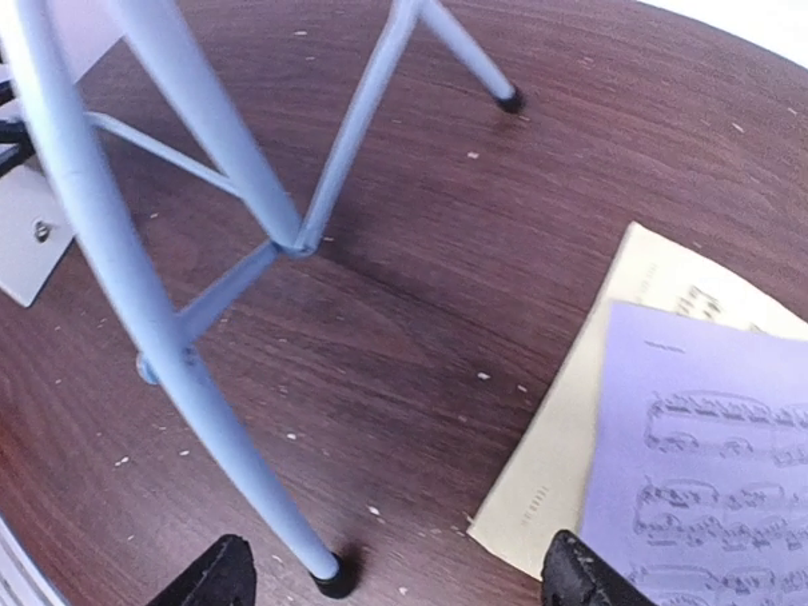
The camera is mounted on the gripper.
- If a marble started at the pale yellow page at pixel (534, 501) and rolled straight toward the left edge of the photo, would it cross the photo's centre line?
(a) yes
(b) no
- a
- If the photo is flipped horizontally, on which side of the pale yellow page at pixel (534, 501) would the lilac page at pixel (697, 506) appear: left or right?
(a) right
(b) left
- b
- Would a small leftward step of the gripper, as seen by the wrist camera, shrink its side-to-side gap to the lilac page at pixel (697, 506)?
(a) yes
(b) no
- b
